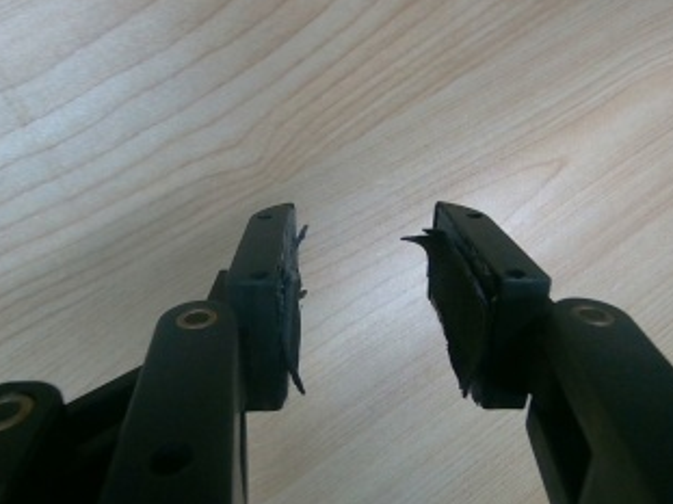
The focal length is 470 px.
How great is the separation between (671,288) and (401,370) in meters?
0.126

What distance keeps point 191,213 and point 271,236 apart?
69mm

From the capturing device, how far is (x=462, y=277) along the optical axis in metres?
0.093

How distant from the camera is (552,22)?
188 millimetres

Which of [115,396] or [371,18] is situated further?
[371,18]

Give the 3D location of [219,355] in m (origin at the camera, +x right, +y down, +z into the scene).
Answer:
(-0.017, 0.015, 0.068)

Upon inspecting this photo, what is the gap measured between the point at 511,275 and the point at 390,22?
12.8 cm

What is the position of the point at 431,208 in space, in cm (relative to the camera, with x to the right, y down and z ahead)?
(3.5, -1.6, 17.5)

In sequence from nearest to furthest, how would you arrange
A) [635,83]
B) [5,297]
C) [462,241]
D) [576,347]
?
[576,347], [462,241], [5,297], [635,83]

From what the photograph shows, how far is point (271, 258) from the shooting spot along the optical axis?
87 mm

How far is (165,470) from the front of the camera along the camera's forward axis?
53mm

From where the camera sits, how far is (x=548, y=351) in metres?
0.075

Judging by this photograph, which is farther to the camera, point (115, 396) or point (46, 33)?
point (46, 33)

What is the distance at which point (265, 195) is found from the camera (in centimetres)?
16.1

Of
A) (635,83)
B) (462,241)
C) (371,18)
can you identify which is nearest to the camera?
(462,241)

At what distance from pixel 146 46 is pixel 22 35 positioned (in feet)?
0.119

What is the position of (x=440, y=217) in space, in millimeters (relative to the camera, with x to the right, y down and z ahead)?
(25, -8, 112)

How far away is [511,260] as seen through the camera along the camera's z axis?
0.084m

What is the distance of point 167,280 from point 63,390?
1.83 inches

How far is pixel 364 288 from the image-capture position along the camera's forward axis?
16.9 centimetres

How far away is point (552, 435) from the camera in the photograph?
72mm

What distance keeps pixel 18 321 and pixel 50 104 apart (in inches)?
2.69

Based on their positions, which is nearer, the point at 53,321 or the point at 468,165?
the point at 53,321
